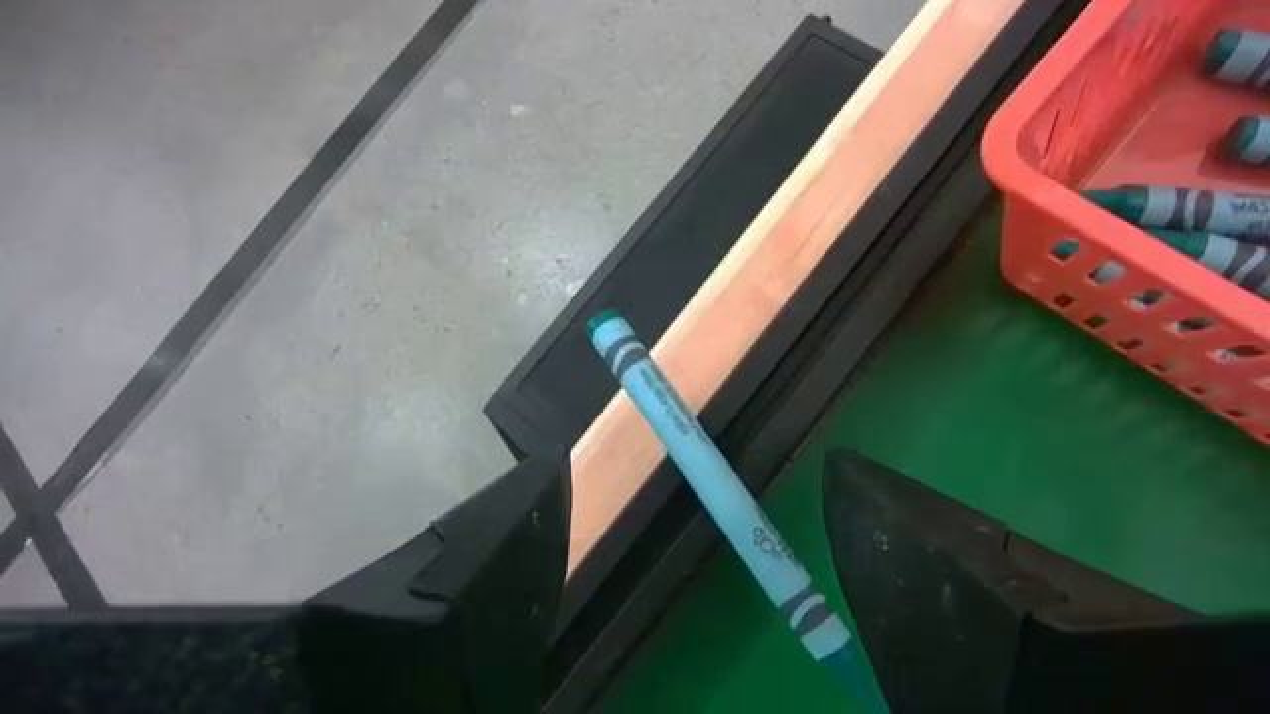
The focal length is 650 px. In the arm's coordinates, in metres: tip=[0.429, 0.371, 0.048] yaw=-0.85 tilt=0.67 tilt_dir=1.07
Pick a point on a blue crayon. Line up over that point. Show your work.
Blue crayon: at (778, 572)
Where the gripper would land: (717, 484)
Offset right in the picture ≈ 0.011 m
Offset up in the picture ≈ -0.016 m
Picture right, in the arm's axes = (cos(yaw), sin(yaw)) = (cos(-0.85), sin(-0.85)) = (0.660, -0.751)
Picture up, in the arm's axes = (-sin(yaw), cos(yaw)) = (0.751, 0.660)
Move = offset right × picture right + offset up × picture up = 0.011 × (0.660, -0.751) + (-0.016) × (0.751, 0.660) = (-0.005, -0.019) m
New position = tip + move = (0.429, 0.371) + (-0.005, -0.019) = (0.424, 0.352) m
Length of the move = √((-0.005)² + (-0.019)²) = 0.01965 m
Already lined up (within 0.02 m)? 0.01965 < 0.02, so yes
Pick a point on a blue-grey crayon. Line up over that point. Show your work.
Blue-grey crayon: at (1157, 207)
Where the gripper would land: (717, 484)
Offset right in the picture ≈ 0.089 m
Offset up in the picture ≈ 0.055 m
Picture right, in the arm's axes = (cos(yaw), sin(yaw)) = (cos(-0.85), sin(-0.85)) = (0.660, -0.751)
Picture up, in the arm's axes = (-sin(yaw), cos(yaw)) = (0.751, 0.660)
Move = offset right × picture right + offset up × picture up = 0.089 × (0.660, -0.751) + 0.055 × (0.751, 0.660) = (0.100, -0.031) m
New position = tip + move = (0.429, 0.371) + (0.100, -0.031) = (0.529, 0.340) m
Length of the move = √(0.100² + (-0.031)²) = 0.105 m
Already lined up (within 0.02 m)? 0.105 ≥ 0.02, so no
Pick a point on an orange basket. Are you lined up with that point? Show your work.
Orange basket: at (1136, 121)
Where the gripper would land: (717, 484)
Offset right in the picture ≈ 0.091 m
Offset up in the picture ≈ 0.077 m
Picture right, in the arm's axes = (cos(yaw), sin(yaw)) = (cos(-0.85), sin(-0.85)) = (0.660, -0.751)
Picture up, in the arm's axes = (-sin(yaw), cos(yaw)) = (0.751, 0.660)
Move = offset right × picture right + offset up × picture up = 0.091 × (0.660, -0.751) + 0.077 × (0.751, 0.660) = (0.118, -0.018) m
New position = tip + move = (0.429, 0.371) + (0.118, -0.018) = (0.547, 0.353) m
Length of the move = √(0.118² + (-0.018)²) = 0.119 m
Lined up (within 0.02 m)? 0.119 ≥ 0.02, so no
